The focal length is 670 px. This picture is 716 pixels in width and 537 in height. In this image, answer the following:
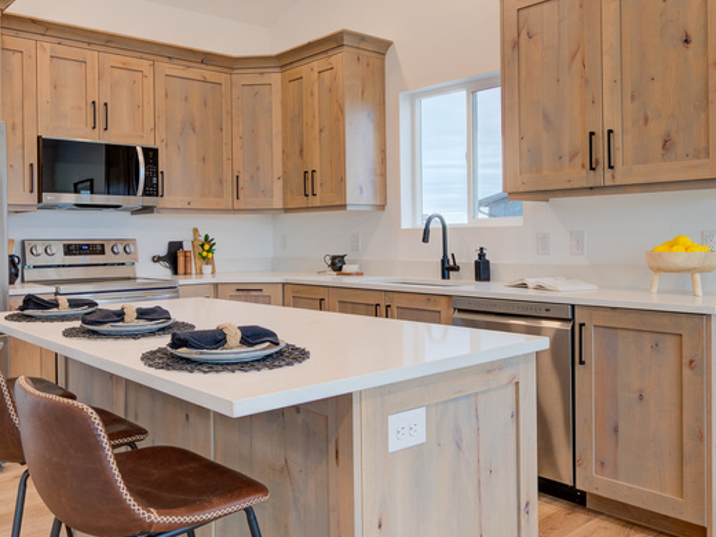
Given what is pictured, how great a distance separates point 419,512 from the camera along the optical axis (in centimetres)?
150

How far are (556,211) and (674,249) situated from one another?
798mm

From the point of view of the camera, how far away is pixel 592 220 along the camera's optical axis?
3.53 metres

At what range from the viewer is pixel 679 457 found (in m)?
2.68

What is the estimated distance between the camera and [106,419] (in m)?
1.93

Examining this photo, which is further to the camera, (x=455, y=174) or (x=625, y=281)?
(x=455, y=174)

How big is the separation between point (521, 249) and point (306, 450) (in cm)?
261

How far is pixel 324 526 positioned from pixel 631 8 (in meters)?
2.53

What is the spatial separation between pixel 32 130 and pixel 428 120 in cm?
247

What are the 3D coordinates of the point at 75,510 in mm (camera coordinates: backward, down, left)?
(-1184, 438, 515)

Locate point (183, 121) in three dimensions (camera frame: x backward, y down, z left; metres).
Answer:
(-4.49, -1.01, 1.20)

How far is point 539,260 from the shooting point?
12.3 ft

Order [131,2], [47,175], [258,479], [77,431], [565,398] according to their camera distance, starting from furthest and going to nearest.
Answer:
[131,2] → [47,175] → [565,398] → [258,479] → [77,431]

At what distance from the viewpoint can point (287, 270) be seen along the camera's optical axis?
526cm

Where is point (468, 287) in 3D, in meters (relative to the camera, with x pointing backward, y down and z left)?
(-3.45, 0.09, -0.54)

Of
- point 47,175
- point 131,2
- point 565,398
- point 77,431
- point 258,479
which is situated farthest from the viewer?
point 131,2

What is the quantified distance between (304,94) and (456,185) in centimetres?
121

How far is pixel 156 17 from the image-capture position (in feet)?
15.3

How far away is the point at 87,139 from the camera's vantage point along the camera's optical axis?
4012 mm

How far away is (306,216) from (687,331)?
302 cm

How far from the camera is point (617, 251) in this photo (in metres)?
3.45

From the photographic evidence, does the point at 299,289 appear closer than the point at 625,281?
No

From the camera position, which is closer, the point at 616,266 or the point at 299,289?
the point at 616,266
